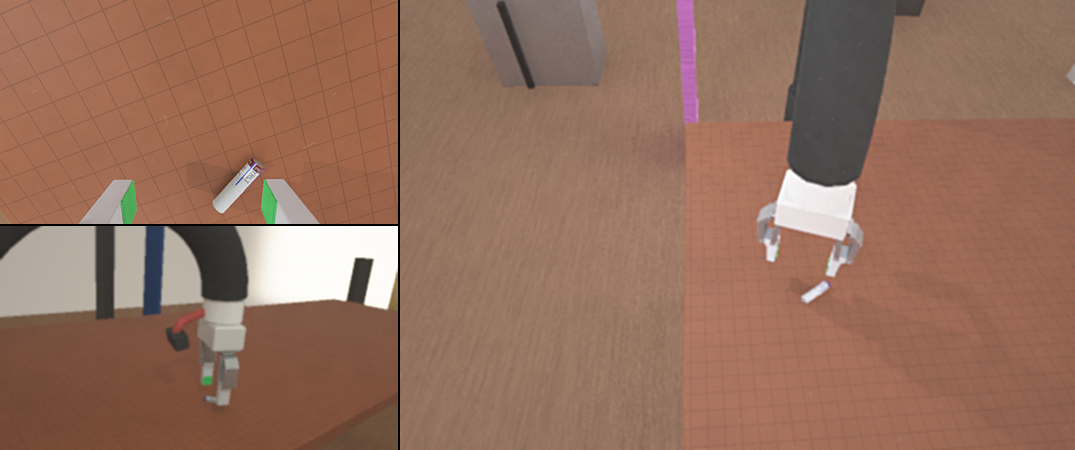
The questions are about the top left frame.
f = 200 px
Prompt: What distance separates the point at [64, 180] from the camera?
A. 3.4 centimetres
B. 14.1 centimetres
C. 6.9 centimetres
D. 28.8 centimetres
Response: B

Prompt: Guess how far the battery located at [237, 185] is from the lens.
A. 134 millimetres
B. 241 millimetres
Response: A

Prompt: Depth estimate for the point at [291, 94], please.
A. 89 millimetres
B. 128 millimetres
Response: B

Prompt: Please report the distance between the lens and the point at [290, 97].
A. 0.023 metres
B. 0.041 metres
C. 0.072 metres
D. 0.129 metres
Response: D

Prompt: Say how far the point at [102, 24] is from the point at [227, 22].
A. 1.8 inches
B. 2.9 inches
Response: B

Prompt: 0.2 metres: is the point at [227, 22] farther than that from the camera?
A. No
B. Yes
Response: A

